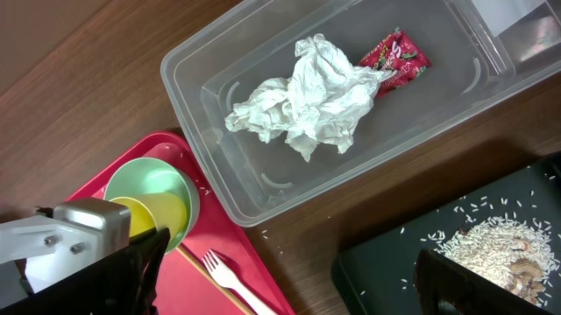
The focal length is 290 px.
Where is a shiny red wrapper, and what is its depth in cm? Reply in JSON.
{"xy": [396, 55], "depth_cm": 30.7}
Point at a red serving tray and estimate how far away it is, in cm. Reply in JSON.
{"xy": [189, 296], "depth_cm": 36.9}
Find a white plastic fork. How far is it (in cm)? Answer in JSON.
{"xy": [224, 276], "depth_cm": 35.6}
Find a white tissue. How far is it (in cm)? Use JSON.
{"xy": [312, 104], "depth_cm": 30.4}
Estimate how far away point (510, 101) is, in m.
0.304
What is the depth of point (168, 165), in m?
0.335
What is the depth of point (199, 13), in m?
0.378
